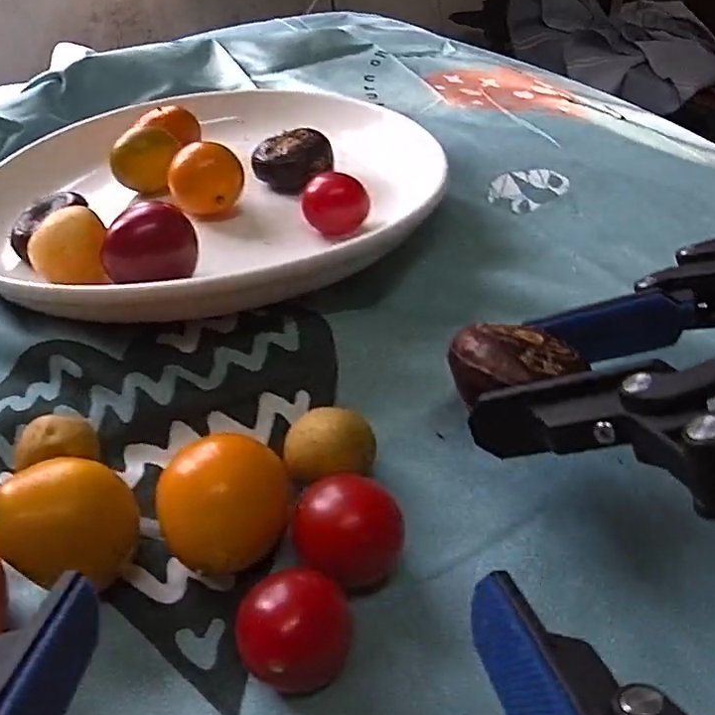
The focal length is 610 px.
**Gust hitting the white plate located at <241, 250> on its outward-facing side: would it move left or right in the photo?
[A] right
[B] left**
A

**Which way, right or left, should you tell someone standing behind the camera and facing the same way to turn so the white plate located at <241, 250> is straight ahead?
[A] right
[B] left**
B

